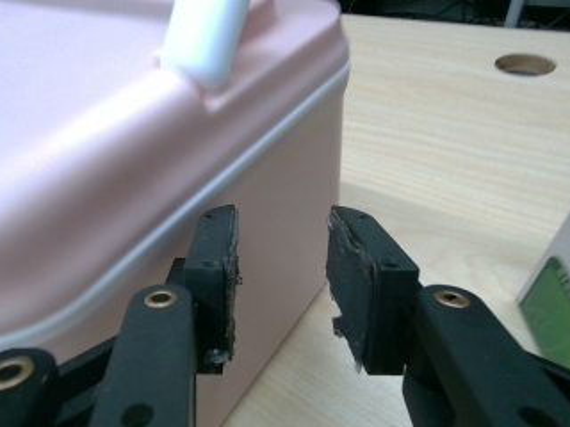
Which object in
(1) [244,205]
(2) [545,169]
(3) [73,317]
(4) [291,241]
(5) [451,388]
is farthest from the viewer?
(2) [545,169]

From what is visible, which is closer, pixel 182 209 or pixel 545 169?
pixel 182 209

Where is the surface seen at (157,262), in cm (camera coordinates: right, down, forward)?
(-2.9, 1.1, 8.7)

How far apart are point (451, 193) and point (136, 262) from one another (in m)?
0.239

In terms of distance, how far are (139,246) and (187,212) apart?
0.57 inches

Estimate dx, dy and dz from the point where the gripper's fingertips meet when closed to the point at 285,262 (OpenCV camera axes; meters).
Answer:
(0.002, 0.015, 0.062)

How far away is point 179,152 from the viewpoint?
0.338 feet

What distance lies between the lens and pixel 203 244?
7.8cm

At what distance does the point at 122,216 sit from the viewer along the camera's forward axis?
0.305ft

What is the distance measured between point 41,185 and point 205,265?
41 mm

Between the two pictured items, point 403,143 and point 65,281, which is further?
point 403,143

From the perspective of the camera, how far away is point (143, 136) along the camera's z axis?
94mm

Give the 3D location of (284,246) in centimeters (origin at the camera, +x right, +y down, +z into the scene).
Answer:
(-0.1, 1.4, 16.6)

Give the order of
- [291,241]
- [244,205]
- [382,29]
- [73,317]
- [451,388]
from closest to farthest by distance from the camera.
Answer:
[451,388] → [73,317] → [244,205] → [291,241] → [382,29]

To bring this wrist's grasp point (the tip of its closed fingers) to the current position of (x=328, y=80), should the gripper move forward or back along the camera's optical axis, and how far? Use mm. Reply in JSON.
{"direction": "forward", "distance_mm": 27}

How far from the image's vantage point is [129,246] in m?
0.095

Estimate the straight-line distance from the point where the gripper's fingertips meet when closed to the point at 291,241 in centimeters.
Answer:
5.9

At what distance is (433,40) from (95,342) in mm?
475

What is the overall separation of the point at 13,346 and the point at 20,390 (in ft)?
0.093

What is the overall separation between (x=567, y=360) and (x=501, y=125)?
0.209 metres

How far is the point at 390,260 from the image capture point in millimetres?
76

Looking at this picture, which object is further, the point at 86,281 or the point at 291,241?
the point at 291,241

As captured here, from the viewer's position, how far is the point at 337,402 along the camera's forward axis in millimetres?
180

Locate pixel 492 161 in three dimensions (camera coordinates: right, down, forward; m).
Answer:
(0.148, -0.038, 0.292)

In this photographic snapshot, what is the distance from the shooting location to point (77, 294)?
8.6 cm

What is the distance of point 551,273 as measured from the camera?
6.99 inches

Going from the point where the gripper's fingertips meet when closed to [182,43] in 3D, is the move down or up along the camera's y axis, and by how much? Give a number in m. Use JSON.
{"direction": "up", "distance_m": 0.052}
